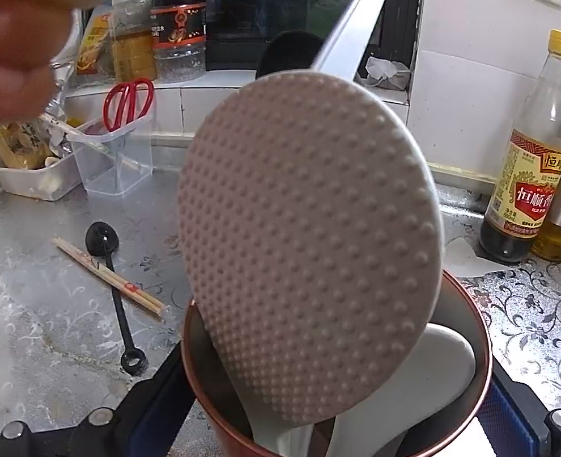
What's the distance to pixel (395, 78) from the camera position in millimeters?
The depth is 379mm.
Please tell me whether pixel (555, 121) or pixel (515, 272) is farther from the camera.
It would be pixel (515, 272).
Distance of pixel (356, 191) from the lens in millimeters?
Somewhere near 61mm.
Depth of pixel (188, 83) from the viewer in millimeters?
Close to 441mm.
Q: distance between pixel (349, 330) and pixel (91, 234) in millimeters?
Just about 345mm.
Which one is closer up, pixel (91, 234) or pixel (349, 330)?
It's pixel (349, 330).
